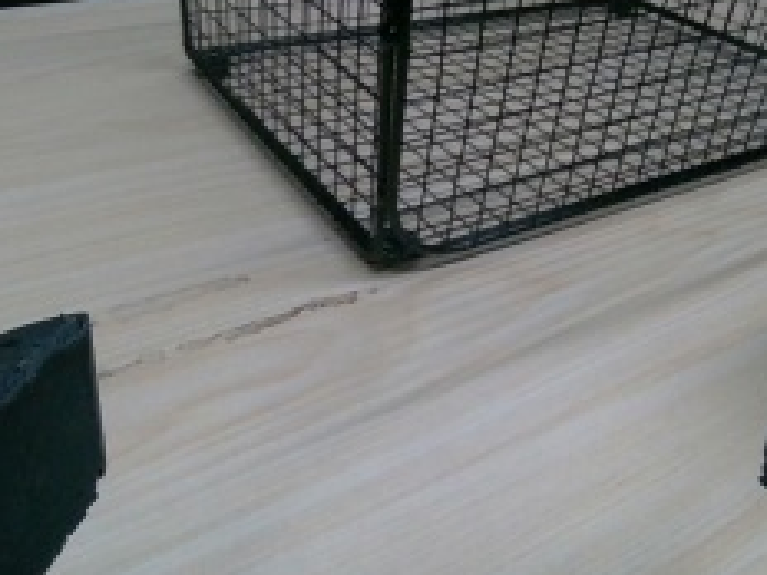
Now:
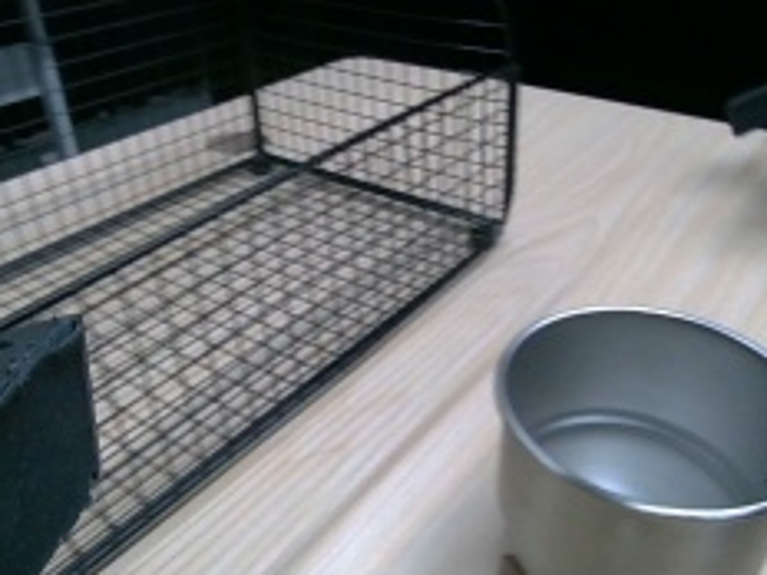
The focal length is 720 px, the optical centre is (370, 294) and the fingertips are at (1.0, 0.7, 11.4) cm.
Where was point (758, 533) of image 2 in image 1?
out of view
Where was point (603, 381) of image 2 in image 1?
out of view
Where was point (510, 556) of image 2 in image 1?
out of view
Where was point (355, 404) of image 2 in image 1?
[723, 206]
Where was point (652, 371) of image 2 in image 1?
out of view
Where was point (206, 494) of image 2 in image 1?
[580, 228]
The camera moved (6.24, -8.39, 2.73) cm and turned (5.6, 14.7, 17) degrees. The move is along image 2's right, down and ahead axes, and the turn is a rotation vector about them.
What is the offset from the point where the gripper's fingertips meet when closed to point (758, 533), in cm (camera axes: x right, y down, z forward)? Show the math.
Same point in image 1: out of view, so can't triangulate
Estimated depth ≈ 15.5 cm
Right of the camera = (x − centre x) × depth ÷ focal length = (758 − 370) × 15.5 ÷ 720 = 8.4 cm
Down from the camera = (y − centre y) × depth ÷ focal length = (533 − 294) × 15.5 ÷ 720 = 5.1 cm
From the fingertips = (right, down, depth) − fingertips = (8.4, 5.1, 15.5) − (1.0, 0.7, 11.4) = (7.4, 4.4, 4.1) cm
Is that point where the fingertips would close? no
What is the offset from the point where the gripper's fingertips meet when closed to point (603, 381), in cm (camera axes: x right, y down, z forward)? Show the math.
Same point in image 1: out of view, so can't triangulate
Estimated depth ≈ 22.7 cm
Right of the camera = (x − centre x) × depth ÷ focal length = (603 − 370) × 22.7 ÷ 720 = 7.3 cm
Down from the camera = (y − centre y) × depth ÷ focal length = (381 − 294) × 22.7 ÷ 720 = 2.7 cm
From the fingertips = (right, down, depth) − fingertips = (7.3, 2.7, 22.7) − (1.0, 0.7, 11.4) = (6.3, 2.0, 11.3) cm
Is that point where the fingertips would close? no
